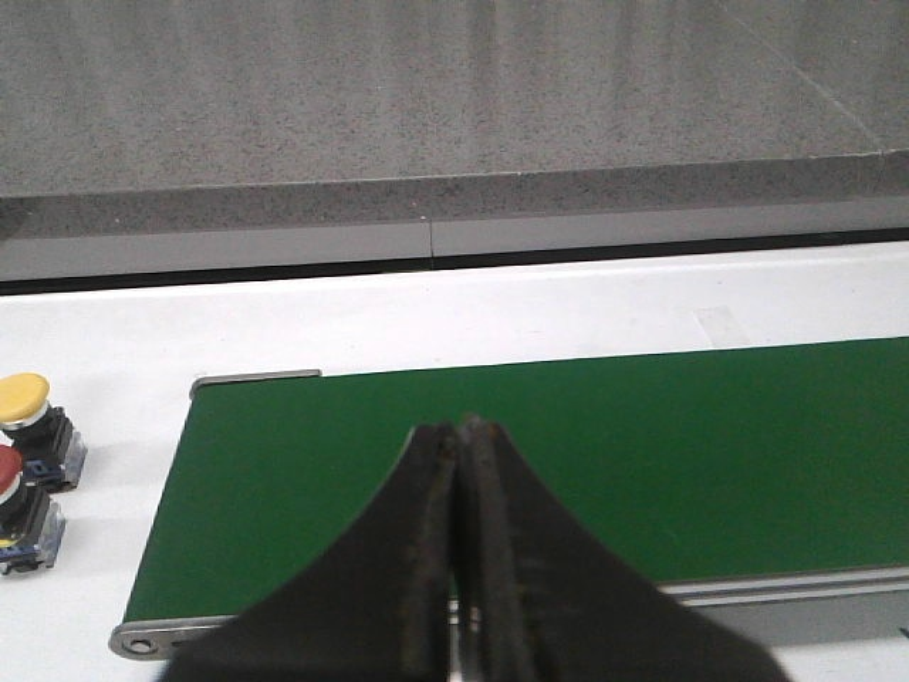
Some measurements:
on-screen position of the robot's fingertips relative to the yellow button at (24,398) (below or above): Below.
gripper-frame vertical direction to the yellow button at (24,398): Down.
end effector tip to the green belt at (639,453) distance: 0.284 m.
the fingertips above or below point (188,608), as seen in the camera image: Above.
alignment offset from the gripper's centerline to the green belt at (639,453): Right by 0.103 m / down by 0.133 m.
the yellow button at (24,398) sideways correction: Left by 0.249 m.
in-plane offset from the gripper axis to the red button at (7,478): Left by 0.233 m / down by 0.141 m.
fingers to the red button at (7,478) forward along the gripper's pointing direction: 0.224 m.
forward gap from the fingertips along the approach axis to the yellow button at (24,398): 0.277 m.
